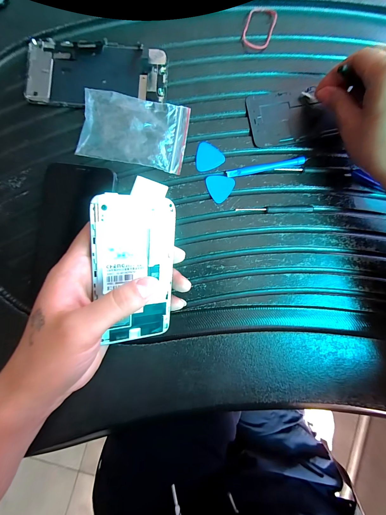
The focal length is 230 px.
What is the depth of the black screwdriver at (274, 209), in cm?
24.9
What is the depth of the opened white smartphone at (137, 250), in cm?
18.4
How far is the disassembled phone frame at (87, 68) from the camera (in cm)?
25.0
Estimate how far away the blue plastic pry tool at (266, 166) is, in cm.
25.0
